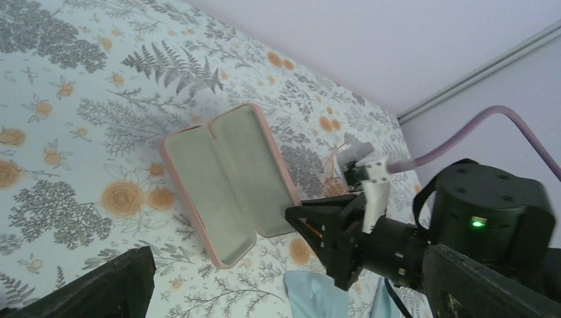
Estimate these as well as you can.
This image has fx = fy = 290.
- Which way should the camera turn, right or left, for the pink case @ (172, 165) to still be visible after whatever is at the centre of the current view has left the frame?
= left
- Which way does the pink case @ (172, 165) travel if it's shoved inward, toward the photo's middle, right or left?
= right
